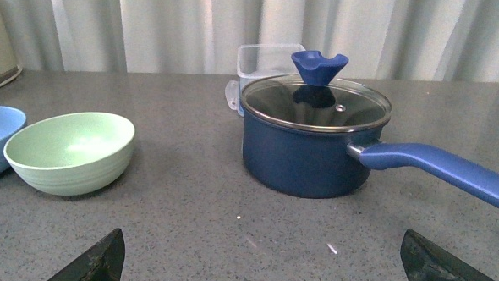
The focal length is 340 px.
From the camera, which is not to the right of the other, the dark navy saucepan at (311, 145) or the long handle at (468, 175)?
the dark navy saucepan

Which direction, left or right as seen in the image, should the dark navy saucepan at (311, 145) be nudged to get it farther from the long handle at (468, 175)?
left

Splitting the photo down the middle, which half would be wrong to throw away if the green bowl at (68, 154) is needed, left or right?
left

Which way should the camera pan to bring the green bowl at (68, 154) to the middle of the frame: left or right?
left

